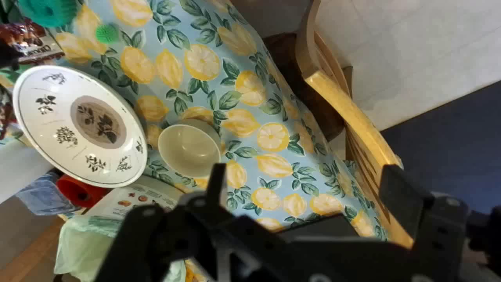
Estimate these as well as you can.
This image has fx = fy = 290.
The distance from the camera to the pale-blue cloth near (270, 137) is 0.654 meters.
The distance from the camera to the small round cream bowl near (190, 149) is 0.706 meters.
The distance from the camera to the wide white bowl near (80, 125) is 0.762 meters.
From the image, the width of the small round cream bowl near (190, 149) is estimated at 0.139 meters.
